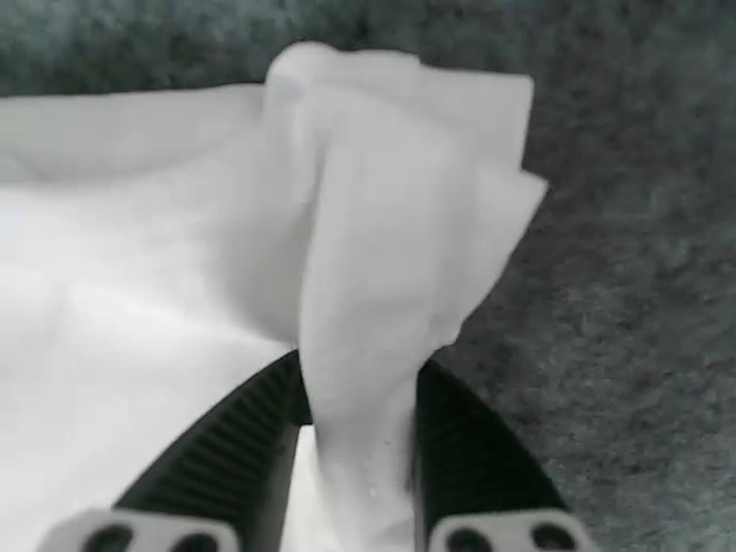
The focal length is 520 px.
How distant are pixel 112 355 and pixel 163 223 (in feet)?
0.133

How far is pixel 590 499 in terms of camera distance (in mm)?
147

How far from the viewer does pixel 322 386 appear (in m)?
0.115

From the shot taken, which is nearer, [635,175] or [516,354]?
[635,175]

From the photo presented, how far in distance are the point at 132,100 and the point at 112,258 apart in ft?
0.104

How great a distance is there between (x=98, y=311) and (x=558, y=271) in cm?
10.0

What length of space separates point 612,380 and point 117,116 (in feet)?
0.393

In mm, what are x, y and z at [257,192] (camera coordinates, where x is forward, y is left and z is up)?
(98, 23, 16)

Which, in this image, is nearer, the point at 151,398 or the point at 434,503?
the point at 434,503

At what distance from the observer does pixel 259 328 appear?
11.7cm

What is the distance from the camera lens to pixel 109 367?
0.123 m

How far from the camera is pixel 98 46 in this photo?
90 mm

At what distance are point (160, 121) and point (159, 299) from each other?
1.53 inches

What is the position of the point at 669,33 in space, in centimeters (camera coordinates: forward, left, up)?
(8.6, -4.8, 4.0)

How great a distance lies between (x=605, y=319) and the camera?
0.378ft

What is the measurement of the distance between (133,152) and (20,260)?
0.037 meters

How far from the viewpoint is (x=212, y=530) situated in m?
0.073

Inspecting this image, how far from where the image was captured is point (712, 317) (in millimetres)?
114

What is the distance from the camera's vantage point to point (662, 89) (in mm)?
90

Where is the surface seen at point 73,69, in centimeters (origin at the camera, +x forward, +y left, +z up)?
(9.2, 5.4, 3.7)

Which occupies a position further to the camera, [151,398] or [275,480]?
[151,398]
